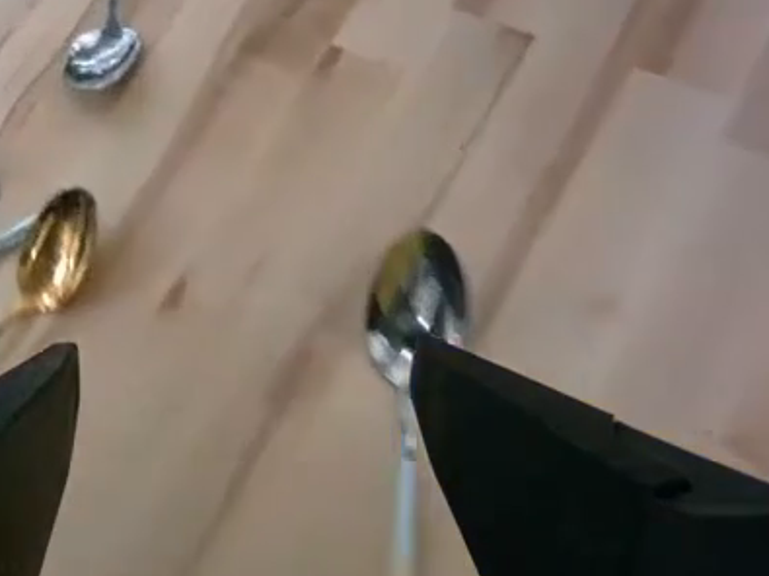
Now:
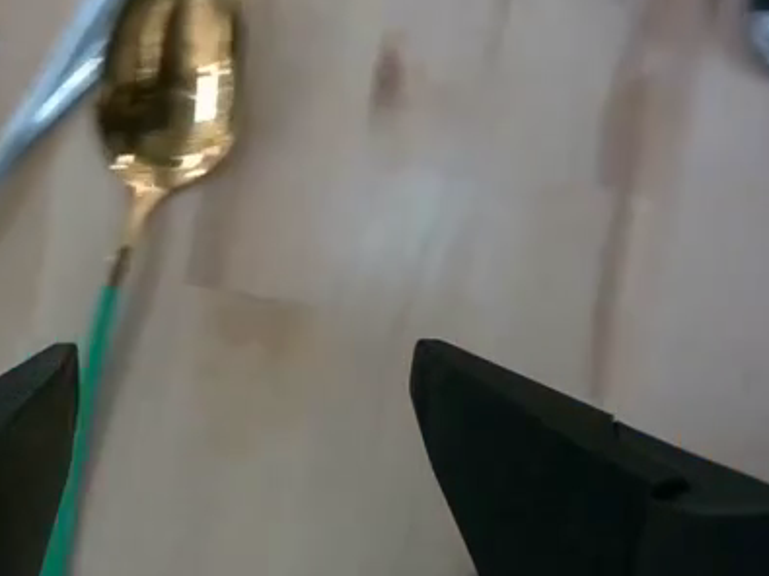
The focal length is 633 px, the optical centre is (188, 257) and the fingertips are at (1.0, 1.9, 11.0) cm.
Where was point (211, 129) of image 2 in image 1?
[58, 287]
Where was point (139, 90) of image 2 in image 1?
[29, 255]
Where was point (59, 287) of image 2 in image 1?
out of view
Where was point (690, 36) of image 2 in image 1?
[348, 334]
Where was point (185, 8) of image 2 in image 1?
[60, 225]
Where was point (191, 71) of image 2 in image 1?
[58, 255]
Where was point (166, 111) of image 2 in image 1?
[41, 269]
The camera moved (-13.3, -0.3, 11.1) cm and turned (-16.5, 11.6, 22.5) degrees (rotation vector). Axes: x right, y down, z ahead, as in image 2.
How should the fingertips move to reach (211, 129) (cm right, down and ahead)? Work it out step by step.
Same point in image 1: (58, 287)
Lens distortion: small
With the camera's turn undone = (58, 287) rotated by (16.5, -11.6, -22.5) degrees = (-98, 181)
Disparity in x = -98 - 211 = -309 px
Pixels from centre = -98 - 188 = -286 px
Depth = (focal length * move right - pixels from centre * move ahead) / disparity = (633 * (-13.3) - (-286) * 11.1) / (-309) = (-8418.9 - (-3174.6)) / (-309) = -5244.3 / (-309) = 17.0 cm
Right of the camera = (x - centre x) * depth / focal length = (211 - 188) * 17.0 / 633 = 0.6 cm
Down from the camera = (y - centre y) * depth / focal length = (129 - 257) * 17.0 / 633 = -3.4 cm
Offset = (right, down, depth) - fingertips = (0.6, -3.4, 17.0) - (1.0, 1.9, 11.0) = (-0.4, -5.3, 6.0) cm
Between the fingers? no
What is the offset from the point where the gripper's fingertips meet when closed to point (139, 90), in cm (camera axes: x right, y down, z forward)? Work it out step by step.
Same point in image 1: (29, 255)
Lens distortion: small
With the camera's turn undone = (29, 255) rotated by (16.5, -11.6, -22.5) degrees = (-146, 161)
Disparity in x = -146 - 139 = -285 px
Pixels from centre = -146 - 188 = -334 px
Depth = (focal length * move right - pixels from centre * move ahead) / disparity = (633 * (-13.3) - (-334) * 11.1) / (-285) = (-8418.9 - (-3707.4)) / (-285) = -4711.5 / (-285) = 16.5 cm
Right of the camera = (x - centre x) * depth / focal length = (139 - 188) * 16.5 / 633 = -1.3 cm
Down from the camera = (y - centre y) * depth / focal length = (90 - 257) * 16.5 / 633 = -4.4 cm
Offset = (right, down, depth) - fingertips = (-1.3, -4.4, 16.5) - (1.0, 1.9, 11.0) = (-2.3, -6.3, 5.5) cm
Between the fingers? no
